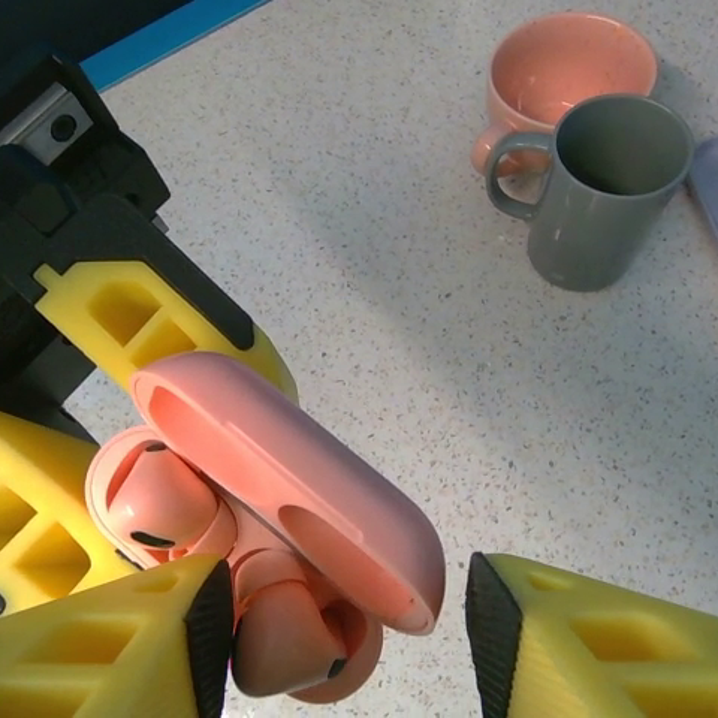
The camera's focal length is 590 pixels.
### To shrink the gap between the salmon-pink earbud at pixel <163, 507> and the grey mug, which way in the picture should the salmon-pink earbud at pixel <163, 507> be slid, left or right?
right

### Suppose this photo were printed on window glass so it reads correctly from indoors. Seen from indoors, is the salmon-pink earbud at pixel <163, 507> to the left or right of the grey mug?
left

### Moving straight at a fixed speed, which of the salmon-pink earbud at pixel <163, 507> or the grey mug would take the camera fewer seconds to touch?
the salmon-pink earbud

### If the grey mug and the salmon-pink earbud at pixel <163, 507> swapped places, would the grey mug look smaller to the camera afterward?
no

